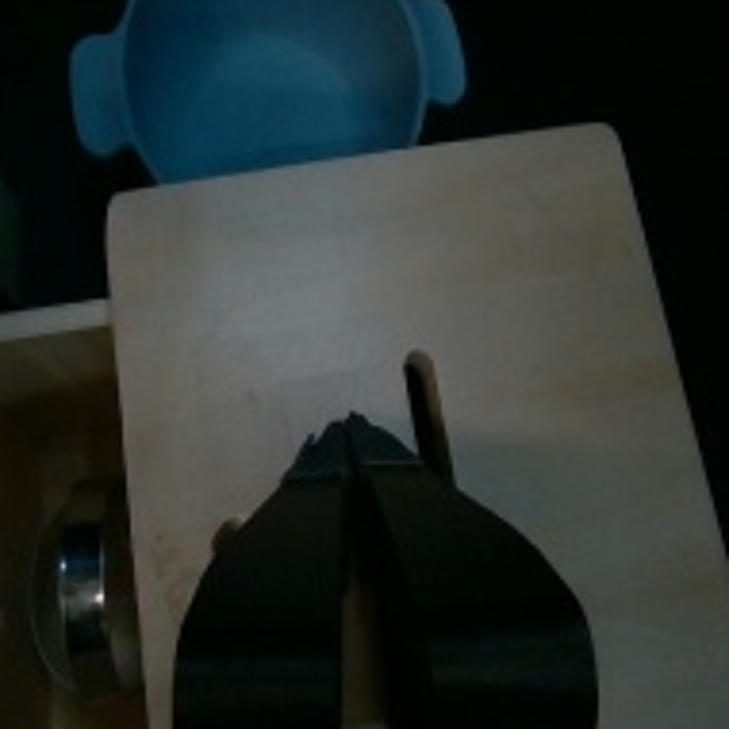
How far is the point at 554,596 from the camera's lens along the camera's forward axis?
78mm

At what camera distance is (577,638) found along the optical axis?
0.073 m

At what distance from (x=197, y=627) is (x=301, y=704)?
0.048 ft

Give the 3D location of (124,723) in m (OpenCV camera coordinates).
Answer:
(-0.095, 0.107, 0.226)

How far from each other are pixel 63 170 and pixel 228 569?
243 mm

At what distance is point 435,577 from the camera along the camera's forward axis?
8.2cm

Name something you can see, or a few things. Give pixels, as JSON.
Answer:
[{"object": "wooden box", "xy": [462, 289]}]

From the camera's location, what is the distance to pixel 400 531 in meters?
0.094

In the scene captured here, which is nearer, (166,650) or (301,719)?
(301,719)

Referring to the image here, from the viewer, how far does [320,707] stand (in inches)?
2.72

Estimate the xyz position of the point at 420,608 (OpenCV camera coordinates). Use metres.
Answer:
(0.007, 0.024, 0.077)

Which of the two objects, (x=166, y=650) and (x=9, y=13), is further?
(x=9, y=13)

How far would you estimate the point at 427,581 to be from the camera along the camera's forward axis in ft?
0.269

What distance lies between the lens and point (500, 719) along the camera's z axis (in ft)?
0.234

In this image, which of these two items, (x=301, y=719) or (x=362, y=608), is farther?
(x=362, y=608)

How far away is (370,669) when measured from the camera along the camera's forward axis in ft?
0.407
